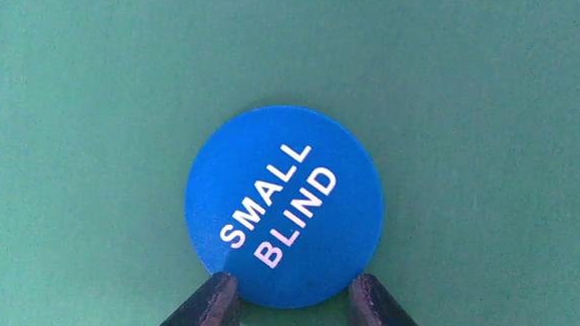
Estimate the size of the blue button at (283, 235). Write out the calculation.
Real span ≈ 4.6 cm
Opposite edges: (283, 106), (283, 307)
Span in pixels = 307 - 106 = 201 px
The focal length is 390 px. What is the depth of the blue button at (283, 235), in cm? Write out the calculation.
Depth = focal length * real span / span in pixels = 390 * 4.6 / 201 = 8.9 cm
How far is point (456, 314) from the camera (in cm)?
9.4
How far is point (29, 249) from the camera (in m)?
0.104
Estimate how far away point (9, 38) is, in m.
0.104
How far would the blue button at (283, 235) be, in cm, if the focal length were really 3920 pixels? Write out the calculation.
Depth = focal length * real span / span in pixels = 3920 * 4.6 / 201 = 89.7 cm
